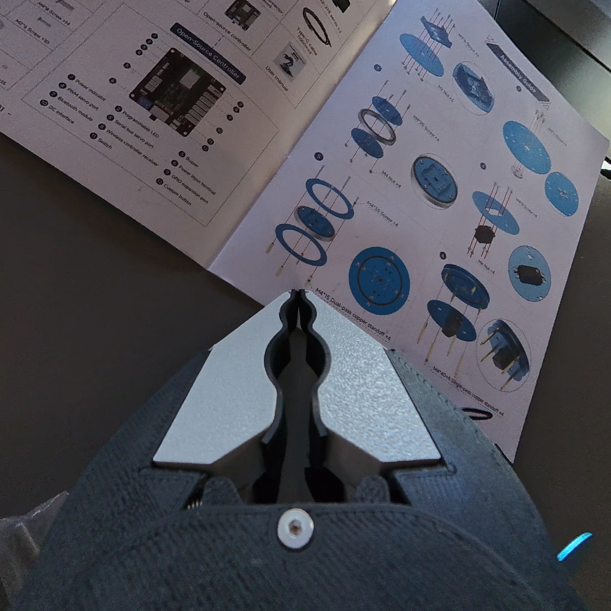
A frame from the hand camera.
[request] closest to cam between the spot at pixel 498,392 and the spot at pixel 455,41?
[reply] the spot at pixel 498,392
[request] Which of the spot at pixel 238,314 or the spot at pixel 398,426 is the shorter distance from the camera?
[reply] the spot at pixel 398,426
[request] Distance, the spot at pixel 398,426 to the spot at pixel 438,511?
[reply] approximately 19 mm
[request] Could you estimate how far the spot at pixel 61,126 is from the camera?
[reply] approximately 129 mm
